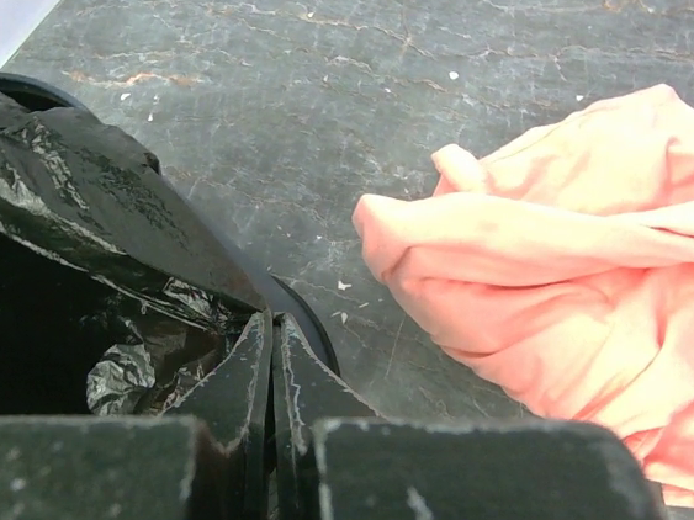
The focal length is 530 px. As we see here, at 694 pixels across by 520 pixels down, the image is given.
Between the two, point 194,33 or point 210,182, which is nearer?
point 210,182

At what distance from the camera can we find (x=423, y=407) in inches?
14.85

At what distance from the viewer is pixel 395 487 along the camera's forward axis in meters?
0.032

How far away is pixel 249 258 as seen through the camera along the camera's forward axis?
0.431 m

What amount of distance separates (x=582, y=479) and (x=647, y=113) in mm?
425

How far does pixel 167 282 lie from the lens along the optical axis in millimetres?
142

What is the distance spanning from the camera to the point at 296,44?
0.504m

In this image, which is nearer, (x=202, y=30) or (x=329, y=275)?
(x=329, y=275)

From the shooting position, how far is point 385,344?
1.299 feet

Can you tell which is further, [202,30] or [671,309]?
[202,30]

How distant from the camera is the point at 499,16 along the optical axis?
1.550 feet

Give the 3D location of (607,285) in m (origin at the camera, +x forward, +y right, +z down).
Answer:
(0.341, 0.154, 0.015)

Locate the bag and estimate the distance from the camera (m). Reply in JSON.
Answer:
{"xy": [4, 176], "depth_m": 0.128}

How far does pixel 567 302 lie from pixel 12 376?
1.020 feet

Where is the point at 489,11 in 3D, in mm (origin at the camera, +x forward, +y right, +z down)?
(476, 121, -213)

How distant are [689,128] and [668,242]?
11.7 centimetres

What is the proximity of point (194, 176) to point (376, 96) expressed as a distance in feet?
0.581

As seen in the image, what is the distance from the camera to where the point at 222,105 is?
1.631 ft
